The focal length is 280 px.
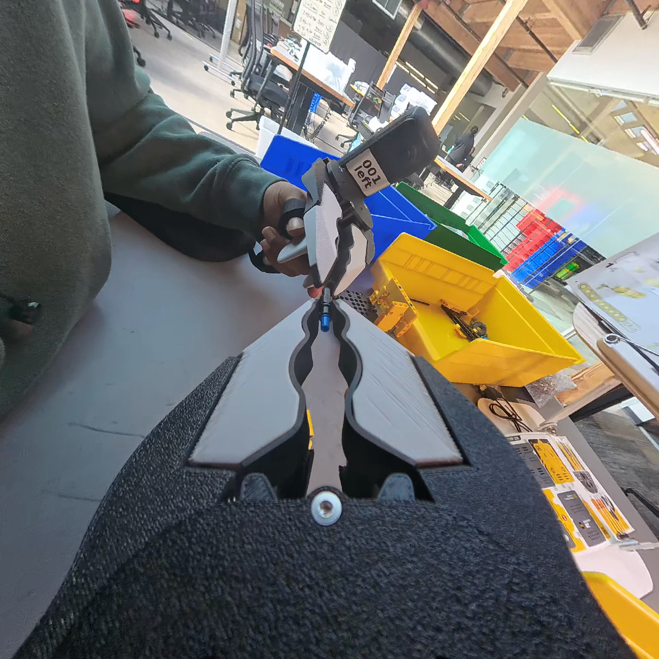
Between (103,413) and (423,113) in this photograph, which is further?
(423,113)

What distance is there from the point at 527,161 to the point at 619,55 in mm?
1358

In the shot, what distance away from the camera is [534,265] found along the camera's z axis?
4292mm

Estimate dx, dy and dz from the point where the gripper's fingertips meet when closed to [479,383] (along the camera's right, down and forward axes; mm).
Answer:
(230, 97, 272)

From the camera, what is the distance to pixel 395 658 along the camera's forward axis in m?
0.036

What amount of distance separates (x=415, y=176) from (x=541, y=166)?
255.1cm

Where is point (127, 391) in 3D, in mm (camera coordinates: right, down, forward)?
(-145, 44, 198)

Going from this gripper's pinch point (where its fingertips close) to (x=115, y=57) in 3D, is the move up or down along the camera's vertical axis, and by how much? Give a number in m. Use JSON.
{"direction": "up", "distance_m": 0.233}

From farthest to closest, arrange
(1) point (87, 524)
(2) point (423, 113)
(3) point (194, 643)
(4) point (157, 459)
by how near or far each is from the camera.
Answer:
(2) point (423, 113), (1) point (87, 524), (4) point (157, 459), (3) point (194, 643)

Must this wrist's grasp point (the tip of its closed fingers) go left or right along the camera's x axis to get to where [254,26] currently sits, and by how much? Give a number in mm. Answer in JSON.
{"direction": "left", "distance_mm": 711}

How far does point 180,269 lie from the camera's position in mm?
300

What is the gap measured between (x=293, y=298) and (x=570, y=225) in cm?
489.9

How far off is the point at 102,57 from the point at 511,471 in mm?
400

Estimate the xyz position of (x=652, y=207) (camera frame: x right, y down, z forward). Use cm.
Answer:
(354.8, -134.1, 303.9)

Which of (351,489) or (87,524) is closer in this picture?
(87,524)

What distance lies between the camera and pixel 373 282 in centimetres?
50.1

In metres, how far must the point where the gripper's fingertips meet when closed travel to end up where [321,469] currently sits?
0.149

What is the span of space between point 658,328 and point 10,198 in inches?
20.52

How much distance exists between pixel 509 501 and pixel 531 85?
7.211 m

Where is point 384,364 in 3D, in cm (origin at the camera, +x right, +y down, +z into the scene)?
(1.8, 1.2, 9.2)

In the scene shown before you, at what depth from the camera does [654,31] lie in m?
3.355

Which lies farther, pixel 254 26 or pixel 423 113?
pixel 254 26

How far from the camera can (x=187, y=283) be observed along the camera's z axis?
29.1 centimetres

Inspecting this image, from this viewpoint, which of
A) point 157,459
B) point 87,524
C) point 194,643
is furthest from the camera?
point 87,524

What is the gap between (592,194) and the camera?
141.40 inches

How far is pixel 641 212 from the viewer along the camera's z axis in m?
3.115

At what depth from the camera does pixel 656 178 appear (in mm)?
3074
